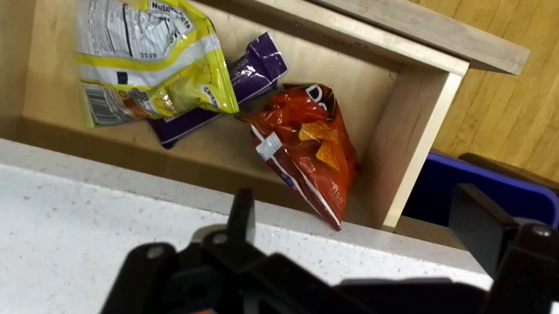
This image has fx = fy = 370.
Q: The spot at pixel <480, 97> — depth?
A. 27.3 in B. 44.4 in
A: B
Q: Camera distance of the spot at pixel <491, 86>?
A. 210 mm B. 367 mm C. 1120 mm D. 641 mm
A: C
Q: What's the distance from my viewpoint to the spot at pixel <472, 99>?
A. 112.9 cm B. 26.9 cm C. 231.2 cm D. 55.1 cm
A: A
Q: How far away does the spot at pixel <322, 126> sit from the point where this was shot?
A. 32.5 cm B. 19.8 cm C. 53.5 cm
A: A
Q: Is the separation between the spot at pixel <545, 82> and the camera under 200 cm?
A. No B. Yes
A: B
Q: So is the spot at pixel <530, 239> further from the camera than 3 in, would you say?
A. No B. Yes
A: B
